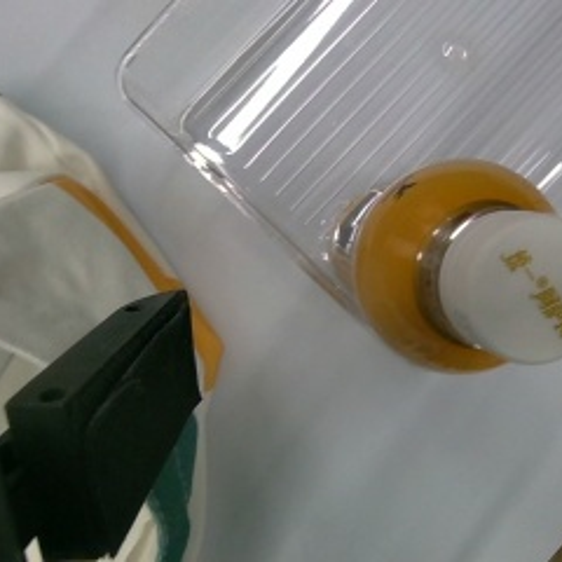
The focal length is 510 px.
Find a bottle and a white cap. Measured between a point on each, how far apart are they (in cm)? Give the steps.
Bottle: at (471, 272), depth ≈ 9.7 cm
White cap: at (523, 275), depth ≈ 9.7 cm
Difference across the image ≈ 1.0 cm
Depth difference = 9.7 − 9.7 = 0.0 cm
Total distance = √(difference across the image² + depth difference²) = √(1.0² + 0.0²) = 1.0 cm
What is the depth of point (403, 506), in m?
0.282
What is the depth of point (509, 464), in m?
0.287
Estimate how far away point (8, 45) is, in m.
0.231
